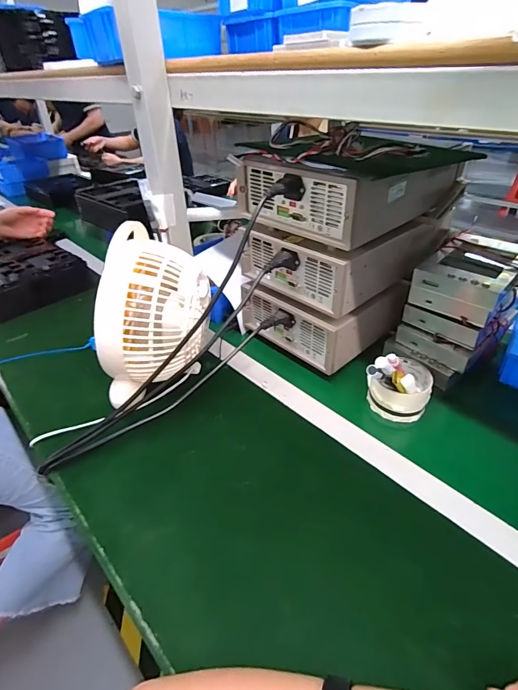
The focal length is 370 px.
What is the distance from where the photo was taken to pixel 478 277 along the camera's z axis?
20.65 inches

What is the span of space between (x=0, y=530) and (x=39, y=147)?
5.510ft

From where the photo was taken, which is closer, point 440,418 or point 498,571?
point 498,571

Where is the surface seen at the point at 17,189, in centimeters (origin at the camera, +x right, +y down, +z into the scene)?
(-109.3, -71.2, 170.2)

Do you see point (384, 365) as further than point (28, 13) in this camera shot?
No

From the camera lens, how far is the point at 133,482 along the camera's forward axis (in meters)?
0.465

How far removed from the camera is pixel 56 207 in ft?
5.181

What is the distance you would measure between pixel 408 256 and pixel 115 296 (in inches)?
19.19

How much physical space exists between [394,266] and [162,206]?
39.7cm

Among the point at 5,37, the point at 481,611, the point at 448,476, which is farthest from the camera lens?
the point at 5,37

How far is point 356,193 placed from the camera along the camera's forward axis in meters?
0.434

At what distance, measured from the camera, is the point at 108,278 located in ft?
1.576

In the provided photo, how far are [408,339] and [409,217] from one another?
0.203 m

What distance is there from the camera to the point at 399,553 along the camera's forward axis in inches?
15.51

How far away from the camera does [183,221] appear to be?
633mm

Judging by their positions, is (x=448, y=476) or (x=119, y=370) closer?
(x=119, y=370)

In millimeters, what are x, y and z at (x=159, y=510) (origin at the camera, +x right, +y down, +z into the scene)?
(-115, 190, 442)

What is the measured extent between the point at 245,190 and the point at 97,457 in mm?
441

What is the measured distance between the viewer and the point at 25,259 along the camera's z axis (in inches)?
35.00

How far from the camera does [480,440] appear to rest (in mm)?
603

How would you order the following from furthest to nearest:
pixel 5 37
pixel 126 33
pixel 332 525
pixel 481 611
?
1. pixel 5 37
2. pixel 126 33
3. pixel 332 525
4. pixel 481 611

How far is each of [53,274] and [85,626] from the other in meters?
0.972

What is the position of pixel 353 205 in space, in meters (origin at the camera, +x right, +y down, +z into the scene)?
(0.116, -0.171, 0.444)
